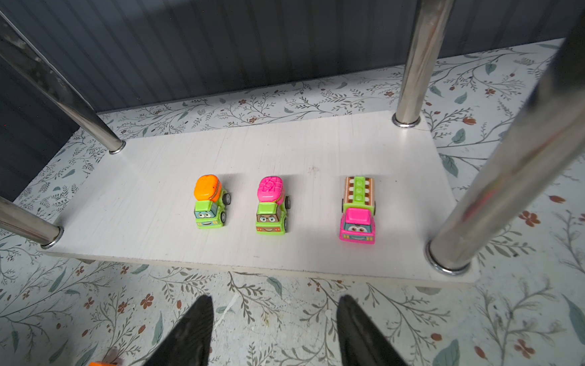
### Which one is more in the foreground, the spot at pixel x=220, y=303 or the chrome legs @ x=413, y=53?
The chrome legs @ x=413, y=53 is closer to the camera.

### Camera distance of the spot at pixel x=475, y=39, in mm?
Roughly 447 mm.

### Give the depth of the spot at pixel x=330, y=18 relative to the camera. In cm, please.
Approximately 43.4 cm.

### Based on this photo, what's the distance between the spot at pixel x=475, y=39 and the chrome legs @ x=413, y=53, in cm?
Looks like 34.6 cm.

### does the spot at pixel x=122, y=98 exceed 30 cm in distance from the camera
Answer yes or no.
Yes.

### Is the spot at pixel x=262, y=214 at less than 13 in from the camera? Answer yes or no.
Yes.

